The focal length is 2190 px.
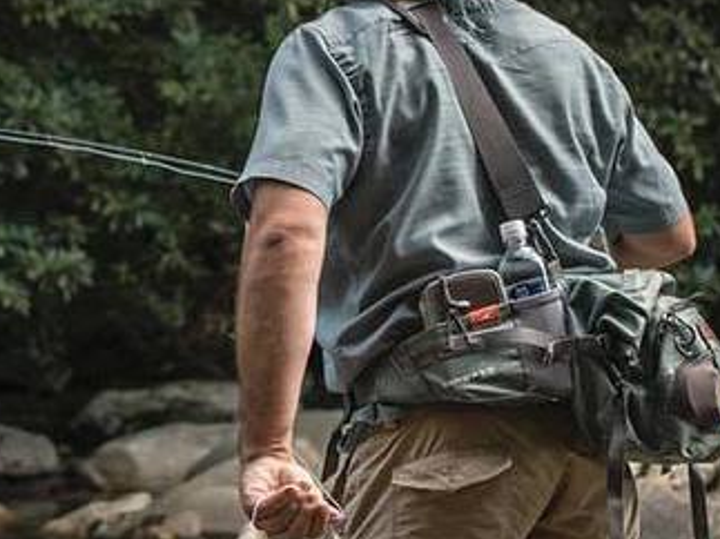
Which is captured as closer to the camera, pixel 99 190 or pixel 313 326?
pixel 313 326

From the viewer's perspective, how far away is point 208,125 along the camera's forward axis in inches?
496

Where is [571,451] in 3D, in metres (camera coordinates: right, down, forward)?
(0.29, 0.25, 3.07)

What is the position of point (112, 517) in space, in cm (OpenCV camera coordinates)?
(-122, 123, 1083)

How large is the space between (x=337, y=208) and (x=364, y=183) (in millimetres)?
59

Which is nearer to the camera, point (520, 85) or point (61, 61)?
point (520, 85)

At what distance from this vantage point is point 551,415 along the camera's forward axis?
10.0ft

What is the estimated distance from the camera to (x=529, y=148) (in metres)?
3.14

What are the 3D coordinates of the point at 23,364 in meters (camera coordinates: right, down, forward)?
(-2.20, 0.62, 14.26)

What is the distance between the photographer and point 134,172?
12845mm

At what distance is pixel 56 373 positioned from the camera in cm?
1382

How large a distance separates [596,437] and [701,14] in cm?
1040

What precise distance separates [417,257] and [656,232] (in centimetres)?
57

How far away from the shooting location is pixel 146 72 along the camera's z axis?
1316 centimetres

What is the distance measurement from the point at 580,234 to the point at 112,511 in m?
7.95

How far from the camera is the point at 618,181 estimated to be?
3413mm

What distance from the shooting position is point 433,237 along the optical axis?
3018 mm

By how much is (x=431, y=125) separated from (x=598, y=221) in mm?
324

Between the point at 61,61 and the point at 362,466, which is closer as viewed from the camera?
the point at 362,466

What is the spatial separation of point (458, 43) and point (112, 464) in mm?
9604

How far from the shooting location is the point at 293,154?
2913 mm
